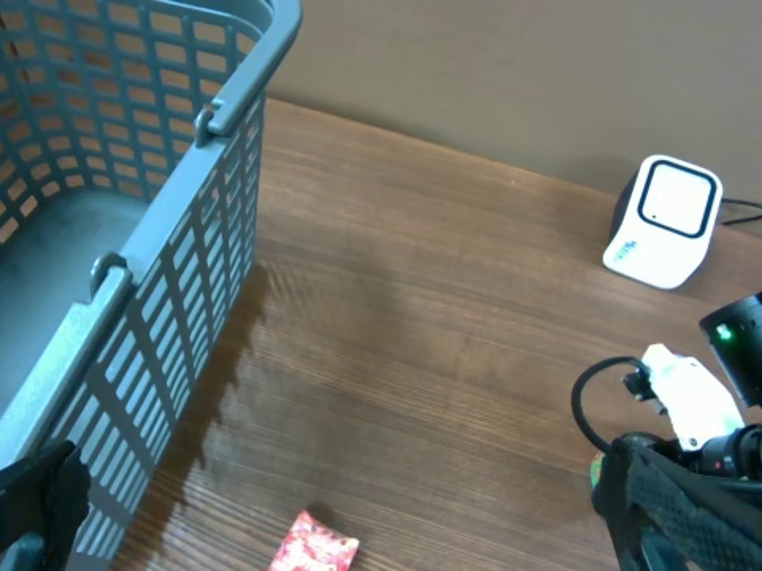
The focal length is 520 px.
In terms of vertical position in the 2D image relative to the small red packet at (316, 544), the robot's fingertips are further up.
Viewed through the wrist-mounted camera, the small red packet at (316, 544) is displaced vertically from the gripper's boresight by 0.262m down.
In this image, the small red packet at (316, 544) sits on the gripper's left.
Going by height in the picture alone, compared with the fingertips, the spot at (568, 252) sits higher.
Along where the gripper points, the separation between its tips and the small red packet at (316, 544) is 0.182m.
